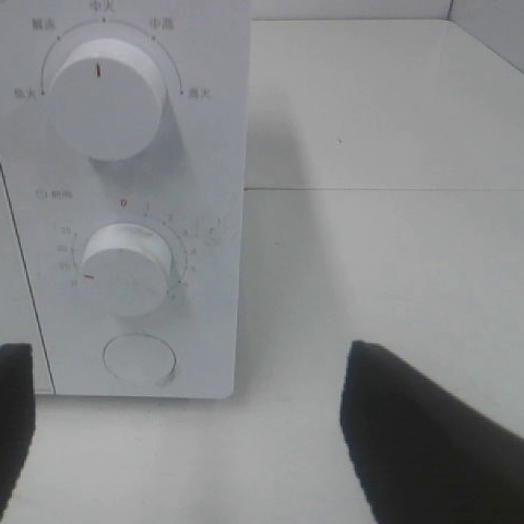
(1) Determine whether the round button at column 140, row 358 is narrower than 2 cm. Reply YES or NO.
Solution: NO
